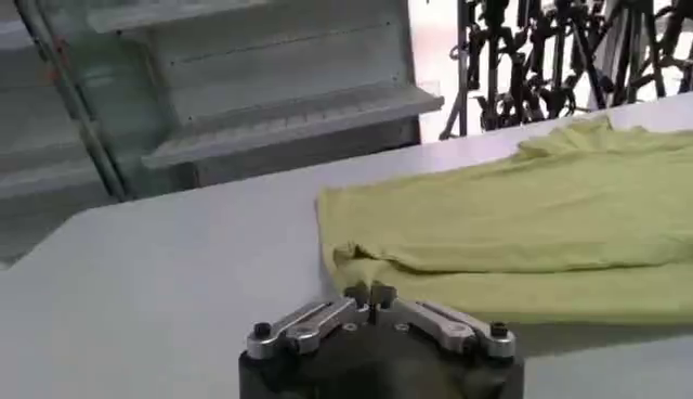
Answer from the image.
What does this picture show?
A robot gripper is next to a yellow-green piece of clothing lying on a white table.
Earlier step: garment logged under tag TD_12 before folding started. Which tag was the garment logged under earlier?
It was logged under tag TD_12.
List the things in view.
A gripper, a yellow-green garment, a white table, grey shelves and some black stands or tripods.
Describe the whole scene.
A gripper with metal linkages reaches in from the bottom edge over a white tabletop, with its closed tips by the edge of a yellow-green garment. The garment lies on the right side of the table with some folds and wrinkles. Behind the table are empty grey shelves on the left and a cluster of black stands or tripods on the right.
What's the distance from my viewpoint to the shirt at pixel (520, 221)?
343 mm
